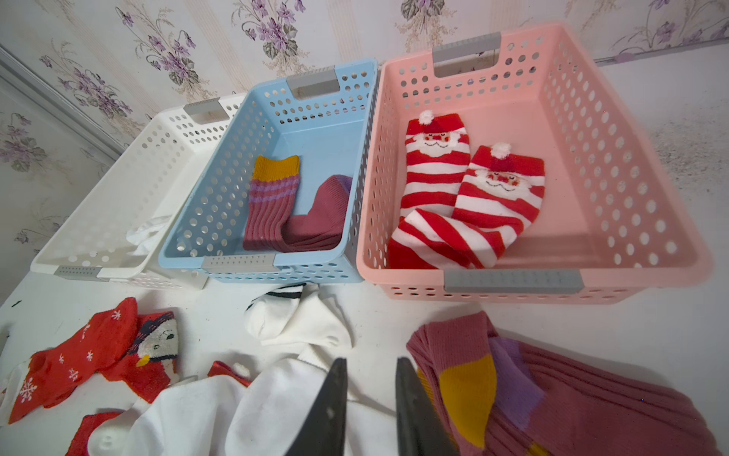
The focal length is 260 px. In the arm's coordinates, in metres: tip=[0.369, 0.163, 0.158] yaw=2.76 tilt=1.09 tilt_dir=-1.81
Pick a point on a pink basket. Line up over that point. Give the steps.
Pink basket: at (611, 239)
Going straight down, the gripper lands at: (416, 396)
Gap right in the image: about 0.177 m
Gap up in the image: about 0.102 m
Image right, in the arm's axes = (cos(yaw), sin(yaw)) = (cos(2.76), sin(2.76)) = (-0.928, 0.372)
Image up, in the arm's axes = (-sin(yaw), cos(yaw)) = (-0.372, -0.928)
Move = gap right * image right + gap up * image up = 0.177 * (-0.928, 0.372) + 0.102 * (-0.372, -0.928) = (-0.202, -0.029) m
Target = tip + move = (0.369, 0.163) + (-0.202, -0.029) = (0.167, 0.134) m
Length of the move = sqrt((-0.202)^2 + (-0.029)^2) = 0.204 m
Lined up to begin with (within 0.02 m)? 0.204 >= 0.02, so no
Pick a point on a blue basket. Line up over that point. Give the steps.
Blue basket: at (315, 127)
Going straight down, the gripper lands at: (416, 396)
Gap right in the image: about -0.136 m
Gap up in the image: about 0.376 m
Image right, in the arm's axes = (cos(yaw), sin(yaw)) = (cos(2.76), sin(2.76)) = (-0.928, 0.372)
Image up, in the arm's axes = (-sin(yaw), cos(yaw)) = (-0.372, -0.928)
Move = gap right * image right + gap up * image up = -0.136 * (-0.928, 0.372) + 0.376 * (-0.372, -0.928) = (-0.014, -0.400) m
Target = tip + move = (0.369, 0.163) + (-0.014, -0.400) = (0.355, -0.237) m
Length of the move = sqrt((-0.014)^2 + (-0.400)^2) = 0.400 m
Lined up to begin with (within 0.02 m)? 0.400 >= 0.02, so no
